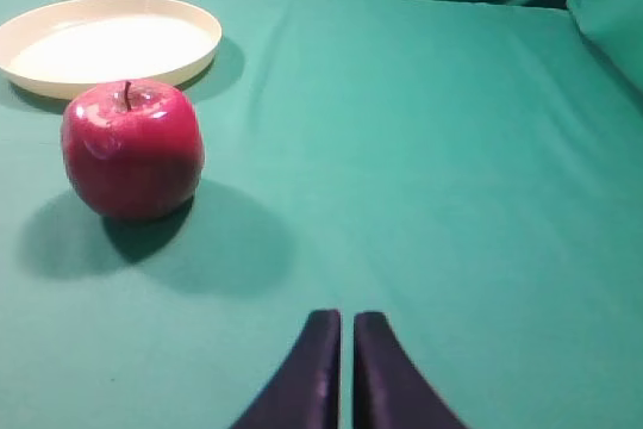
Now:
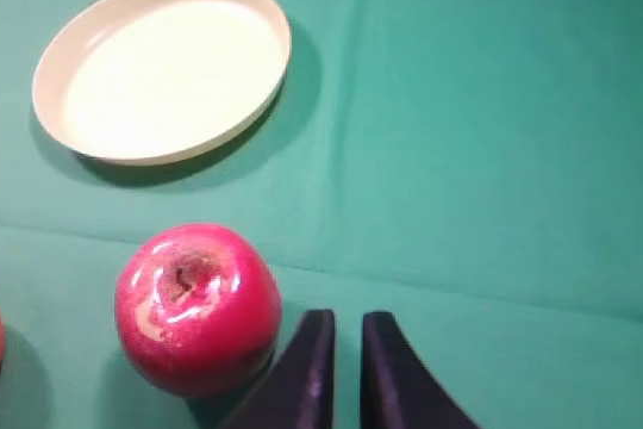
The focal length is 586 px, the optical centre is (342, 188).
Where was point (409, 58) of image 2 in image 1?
[315, 59]
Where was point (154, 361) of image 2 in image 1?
[97, 142]
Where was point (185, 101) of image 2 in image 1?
[124, 68]
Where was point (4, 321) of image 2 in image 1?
out of view
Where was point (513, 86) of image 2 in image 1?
[395, 77]
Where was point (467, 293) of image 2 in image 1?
[358, 179]
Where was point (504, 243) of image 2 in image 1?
[387, 154]
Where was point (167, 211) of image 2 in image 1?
hidden
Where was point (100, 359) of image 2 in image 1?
[26, 210]
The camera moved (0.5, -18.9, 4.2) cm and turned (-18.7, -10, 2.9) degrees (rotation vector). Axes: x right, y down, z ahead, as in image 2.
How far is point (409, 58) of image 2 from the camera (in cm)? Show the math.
Match in image 1: (315, 59)
Lens distortion: small
Corrected for the turn = (315, 59) rotated by (18.7, 10, -2.9) degrees = (409, -169)
Shift in y = -169 − 58 = -227 px
Pixels from centre = -169 − 188 = -357 px
Depth = (focal length × move down − pixels from centre × move ahead) / shift = (586 × (-18.9) − (-357) × 4.2) / (-227) = (-11075.4 − (-1499.4)) / (-227) = -9576 / (-227) = 42.2 cm
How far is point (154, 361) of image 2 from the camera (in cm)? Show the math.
Match in image 1: (97, 142)
Lens distortion: small
Corrected for the turn = (97, 142) rotated by (18.7, 10, -2.9) degrees = (190, -44)
Shift in y = -44 − 361 = -405 px
Pixels from centre = -44 − 188 = -232 px
Depth = (focal length × move down − pixels from centre × move ahead) / shift = (586 × (-18.9) − (-232) × 4.2) / (-405) = (-11075.4 − (-974.4)) / (-405) = -10101 / (-405) = 24.9 cm
